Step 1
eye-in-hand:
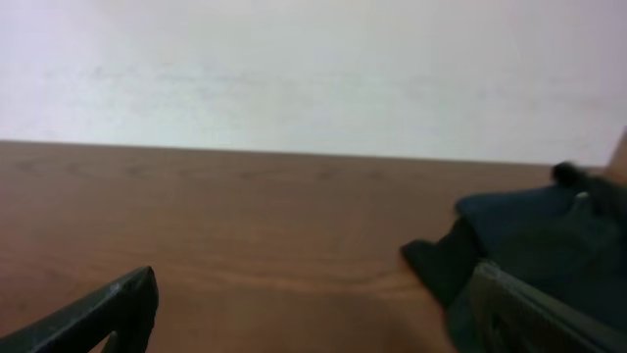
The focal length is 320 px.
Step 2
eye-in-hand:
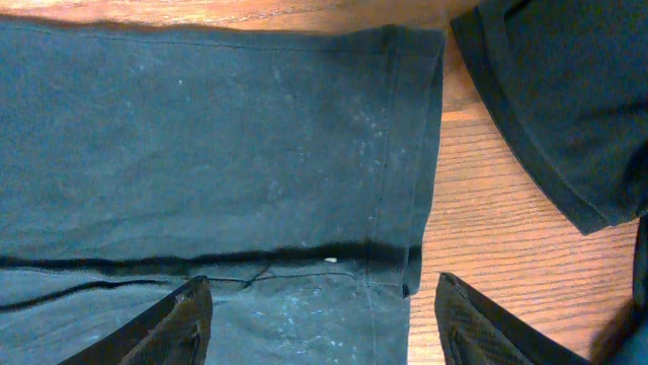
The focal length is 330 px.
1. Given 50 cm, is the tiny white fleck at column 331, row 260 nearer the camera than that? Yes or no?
yes
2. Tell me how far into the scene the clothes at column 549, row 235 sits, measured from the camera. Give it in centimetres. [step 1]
The scene depth at the clothes at column 549, row 235 is 30.2 cm.
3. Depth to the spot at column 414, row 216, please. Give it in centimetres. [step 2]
In camera coordinates, the spot at column 414, row 216 has a depth of 20.7 cm.
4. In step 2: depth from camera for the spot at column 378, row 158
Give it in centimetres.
In camera coordinates, the spot at column 378, row 158 has a depth of 19.9 cm.
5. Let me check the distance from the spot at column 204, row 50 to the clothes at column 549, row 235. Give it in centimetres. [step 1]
The distance of the spot at column 204, row 50 from the clothes at column 549, row 235 is about 54.5 cm.
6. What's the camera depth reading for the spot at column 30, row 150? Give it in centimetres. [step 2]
From where the picture was taken, the spot at column 30, row 150 is about 19.5 cm away.
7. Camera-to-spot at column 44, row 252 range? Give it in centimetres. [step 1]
Measured from the camera, the spot at column 44, row 252 is 35.9 cm away.
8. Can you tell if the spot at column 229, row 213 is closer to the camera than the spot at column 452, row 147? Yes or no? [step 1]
yes
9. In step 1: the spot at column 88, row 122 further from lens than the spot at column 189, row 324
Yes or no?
yes
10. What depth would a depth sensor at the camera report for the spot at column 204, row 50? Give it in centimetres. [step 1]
The distance between the lens and the spot at column 204, row 50 is 53.9 cm.
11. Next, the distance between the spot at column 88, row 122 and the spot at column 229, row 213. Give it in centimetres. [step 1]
The actual distance between the spot at column 88, row 122 and the spot at column 229, row 213 is close to 39.4 cm.
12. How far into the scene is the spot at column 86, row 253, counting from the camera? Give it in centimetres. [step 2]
The spot at column 86, row 253 has a depth from the camera of 20.8 cm.
